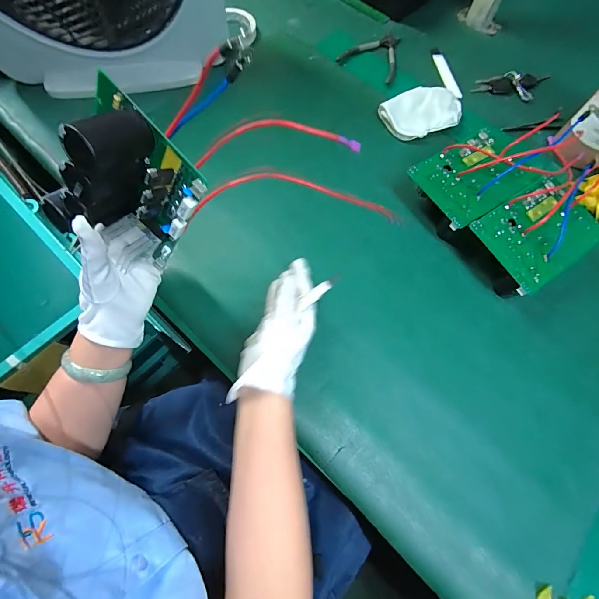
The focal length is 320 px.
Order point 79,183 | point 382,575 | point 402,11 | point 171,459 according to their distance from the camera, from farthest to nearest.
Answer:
point 382,575 → point 402,11 → point 171,459 → point 79,183

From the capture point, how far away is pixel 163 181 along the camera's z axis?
253 mm

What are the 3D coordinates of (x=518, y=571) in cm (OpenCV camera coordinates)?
(22.1, 27.5, 32.1)

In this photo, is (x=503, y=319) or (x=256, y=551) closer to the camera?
(x=256, y=551)

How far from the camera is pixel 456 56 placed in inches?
24.36

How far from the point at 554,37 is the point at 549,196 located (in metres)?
0.50

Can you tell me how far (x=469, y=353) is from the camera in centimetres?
40.5

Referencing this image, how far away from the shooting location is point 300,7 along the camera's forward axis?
0.62 meters

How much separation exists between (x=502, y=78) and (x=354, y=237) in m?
0.45

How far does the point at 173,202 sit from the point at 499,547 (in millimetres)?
473

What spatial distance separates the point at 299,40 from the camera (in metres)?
0.59

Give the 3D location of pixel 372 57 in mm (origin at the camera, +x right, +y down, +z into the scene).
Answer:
(135, -447, 586)

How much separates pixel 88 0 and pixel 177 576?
2.258ft

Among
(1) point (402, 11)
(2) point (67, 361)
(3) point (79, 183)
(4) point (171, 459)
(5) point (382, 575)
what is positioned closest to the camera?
(3) point (79, 183)

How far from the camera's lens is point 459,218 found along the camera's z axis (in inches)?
16.25

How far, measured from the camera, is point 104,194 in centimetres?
25.5

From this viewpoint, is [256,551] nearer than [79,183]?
No

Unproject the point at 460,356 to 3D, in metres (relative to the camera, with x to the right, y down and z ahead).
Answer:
(0.204, 0.072, 0.402)

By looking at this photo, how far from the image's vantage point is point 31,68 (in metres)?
0.52

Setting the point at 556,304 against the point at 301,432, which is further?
the point at 556,304

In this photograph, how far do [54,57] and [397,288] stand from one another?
0.64 m

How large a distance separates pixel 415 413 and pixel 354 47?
0.64m

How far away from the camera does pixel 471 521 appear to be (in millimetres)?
336
